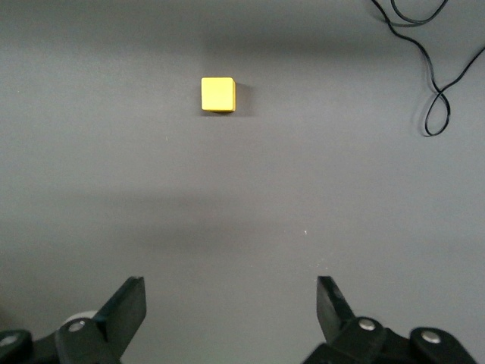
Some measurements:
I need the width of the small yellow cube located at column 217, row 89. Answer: 5.3 centimeters.
